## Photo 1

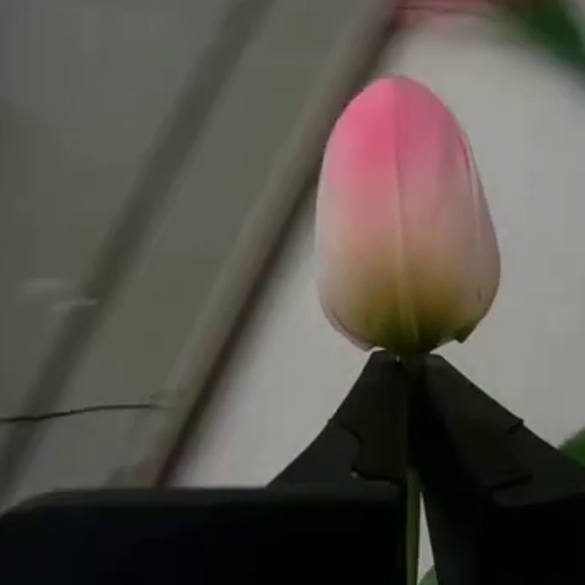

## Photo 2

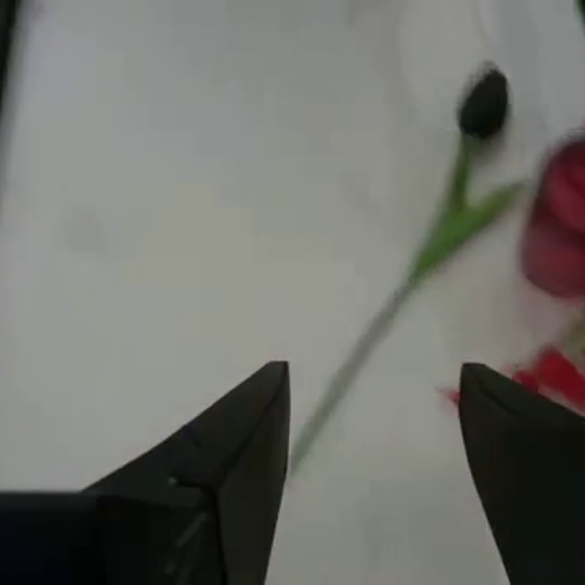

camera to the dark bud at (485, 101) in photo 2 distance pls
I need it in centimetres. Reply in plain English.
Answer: The dark bud at (485, 101) in photo 2 sits about 34.1 cm away.
